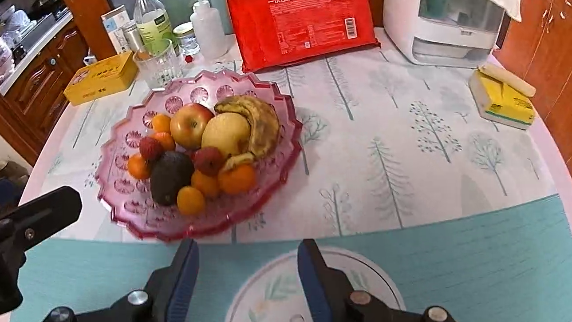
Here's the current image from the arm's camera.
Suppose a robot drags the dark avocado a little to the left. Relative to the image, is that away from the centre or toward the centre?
Away from the centre
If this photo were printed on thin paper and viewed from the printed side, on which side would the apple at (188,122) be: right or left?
Left
